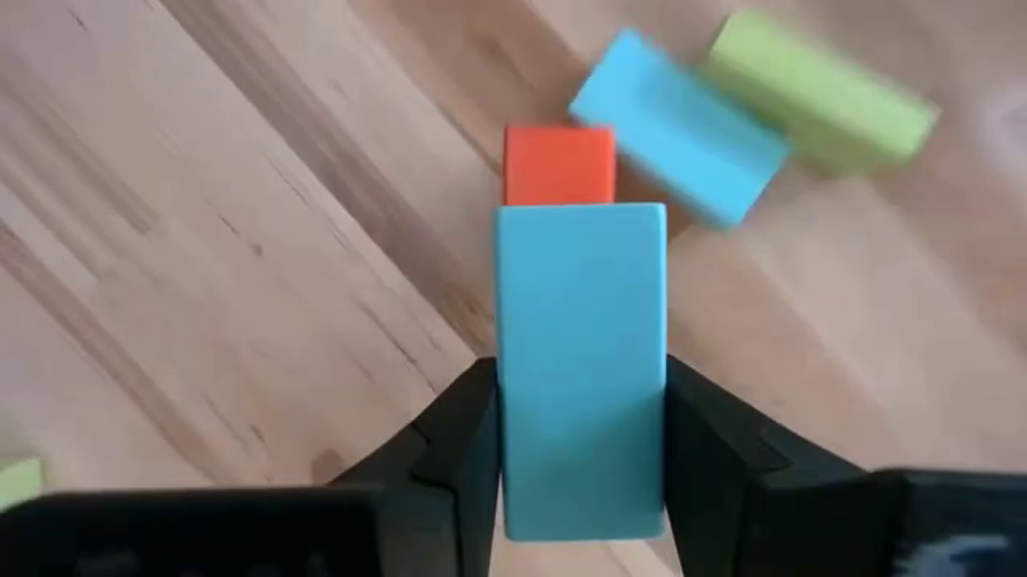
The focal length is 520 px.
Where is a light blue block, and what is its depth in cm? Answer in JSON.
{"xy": [581, 353], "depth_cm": 9.1}
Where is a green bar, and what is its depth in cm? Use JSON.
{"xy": [822, 92], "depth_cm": 13.9}
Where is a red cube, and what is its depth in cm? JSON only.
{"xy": [559, 165], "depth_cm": 9.5}
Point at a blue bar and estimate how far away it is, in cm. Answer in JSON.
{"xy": [679, 148], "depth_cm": 15.6}
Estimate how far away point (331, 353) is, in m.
0.173
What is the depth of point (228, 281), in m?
0.173
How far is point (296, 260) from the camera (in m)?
0.172
